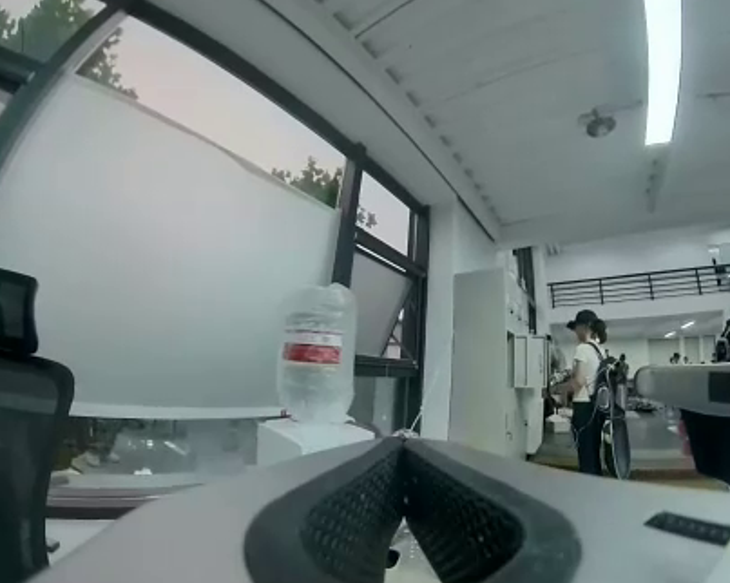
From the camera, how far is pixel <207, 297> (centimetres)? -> Around 114.5 centimetres.
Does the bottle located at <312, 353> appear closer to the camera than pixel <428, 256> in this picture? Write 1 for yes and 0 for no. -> 1
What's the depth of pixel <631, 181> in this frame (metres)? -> Approximately 1.952 metres.
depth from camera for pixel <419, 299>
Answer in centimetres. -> I'd estimate 231.8 centimetres.
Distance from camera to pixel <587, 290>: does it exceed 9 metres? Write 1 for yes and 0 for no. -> 0
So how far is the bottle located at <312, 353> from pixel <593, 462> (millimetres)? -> About 2051 millimetres, straight-line.
